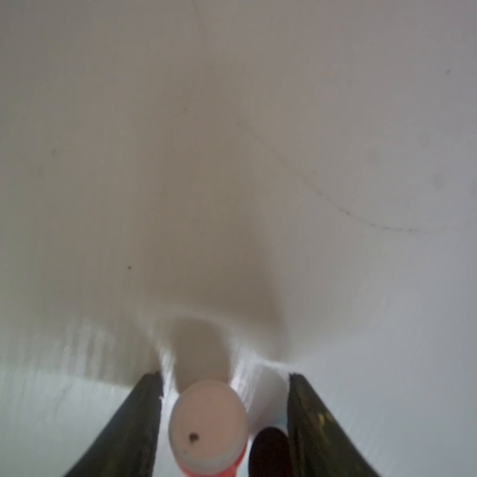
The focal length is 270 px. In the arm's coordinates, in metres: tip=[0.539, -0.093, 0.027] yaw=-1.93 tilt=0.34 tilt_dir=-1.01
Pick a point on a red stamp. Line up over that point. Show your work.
Red stamp: pixel (207, 429)
Spot straight below the gripper: (223, 388)
Gap right in the picture ≈ -0.007 m
Gap up in the picture ≈ -0.004 m
Picture right, in the arm's axes = (cos(yaw), sin(yaw)) = (cos(-1.93), sin(-1.93)) = (-0.352, -0.936)
Picture up, in the arm's axes = (-sin(yaw), cos(yaw)) = (0.936, -0.352)
Move = gap right * picture right + gap up * picture up = -0.007 * (-0.352, -0.936) + (-0.004) * (0.936, -0.352) = (-0.001, 0.008) m
Target = tip + move = (0.539, -0.093) + (-0.001, 0.008) = (0.538, -0.085) m
Distance to move = sqrt((-0.001)^2 + 0.008^2) = 0.008 m
Lined up before moving (within 0.02 m)? 0.008 < 0.02, so yes
